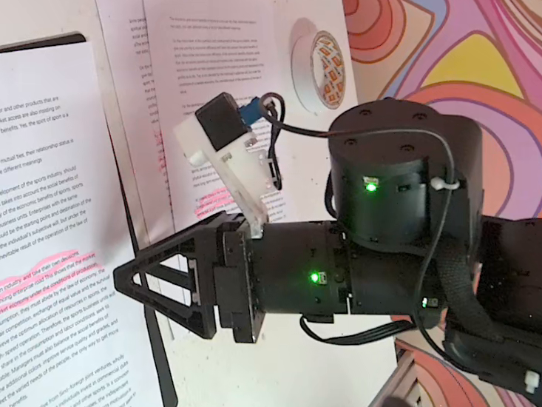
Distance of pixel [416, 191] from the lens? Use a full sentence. The distance between the lens and pixel [416, 191] is 29.0cm.
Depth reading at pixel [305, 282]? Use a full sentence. Along the camera's viewing axis, pixel [305, 282] is 33.7cm out.
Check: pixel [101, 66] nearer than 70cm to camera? Yes.
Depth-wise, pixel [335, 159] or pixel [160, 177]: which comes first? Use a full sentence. Between pixel [335, 159] and pixel [160, 177], the one that comes first in depth is pixel [335, 159].
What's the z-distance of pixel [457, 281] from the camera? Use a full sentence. Looking through the camera, pixel [457, 281] is about 31.0cm away.
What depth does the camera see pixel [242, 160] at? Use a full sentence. The estimated depth of pixel [242, 160] from the camera is 34.4cm.
